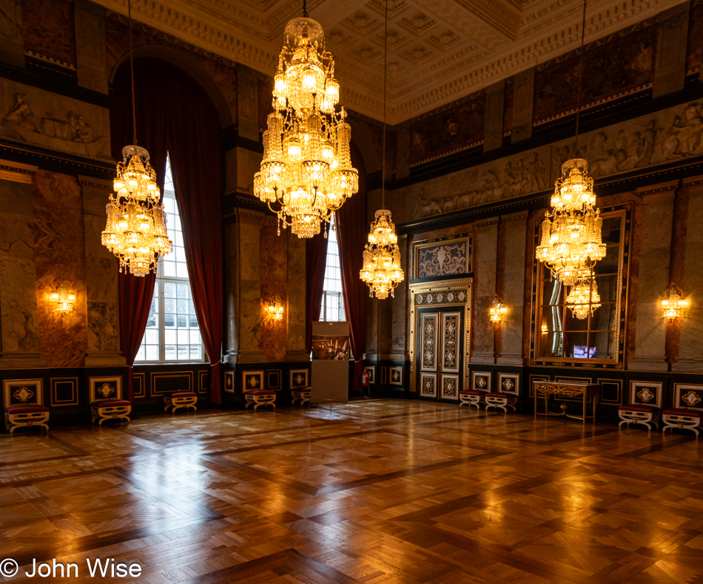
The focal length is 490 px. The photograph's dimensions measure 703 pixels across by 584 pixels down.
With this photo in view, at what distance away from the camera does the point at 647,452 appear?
6648mm

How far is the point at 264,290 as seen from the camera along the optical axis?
1108cm

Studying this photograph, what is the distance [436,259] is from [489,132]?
10.8 feet

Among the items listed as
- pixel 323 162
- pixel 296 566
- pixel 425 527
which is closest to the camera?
pixel 296 566

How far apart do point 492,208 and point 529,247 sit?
128 centimetres

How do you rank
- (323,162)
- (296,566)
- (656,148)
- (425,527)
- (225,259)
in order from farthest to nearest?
(225,259) > (656,148) > (323,162) > (425,527) > (296,566)

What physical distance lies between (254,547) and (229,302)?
307 inches

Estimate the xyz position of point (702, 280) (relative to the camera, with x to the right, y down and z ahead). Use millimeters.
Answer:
(5940, -194, 8312)

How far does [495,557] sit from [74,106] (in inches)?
365

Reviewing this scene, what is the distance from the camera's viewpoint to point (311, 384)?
9.89m

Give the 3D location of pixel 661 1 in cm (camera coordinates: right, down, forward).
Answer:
(560, -526, 889)

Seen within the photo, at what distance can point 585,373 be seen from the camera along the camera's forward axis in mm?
9633

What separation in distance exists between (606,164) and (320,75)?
22.0 ft

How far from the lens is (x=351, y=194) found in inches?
243

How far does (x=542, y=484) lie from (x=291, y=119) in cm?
495

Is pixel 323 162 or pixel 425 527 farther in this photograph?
pixel 323 162

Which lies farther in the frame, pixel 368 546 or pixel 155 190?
pixel 155 190

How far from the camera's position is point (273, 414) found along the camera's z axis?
9.80 metres

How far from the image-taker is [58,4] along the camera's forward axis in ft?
27.7

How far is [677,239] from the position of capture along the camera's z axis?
8.71 metres

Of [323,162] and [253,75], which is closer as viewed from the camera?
[323,162]

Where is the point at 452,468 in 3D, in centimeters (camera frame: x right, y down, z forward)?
(116, 203, 565)

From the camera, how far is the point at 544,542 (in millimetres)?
3543
